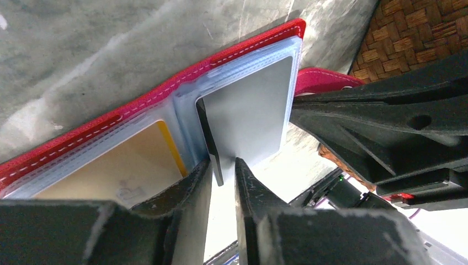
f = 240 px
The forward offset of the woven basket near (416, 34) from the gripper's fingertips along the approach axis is 7.3 centimeters.
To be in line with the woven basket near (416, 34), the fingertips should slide 12.9 centimeters right.
